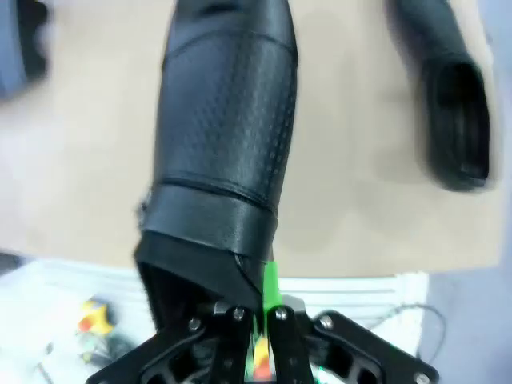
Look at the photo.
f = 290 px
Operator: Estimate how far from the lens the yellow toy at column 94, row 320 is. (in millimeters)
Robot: 645 mm.
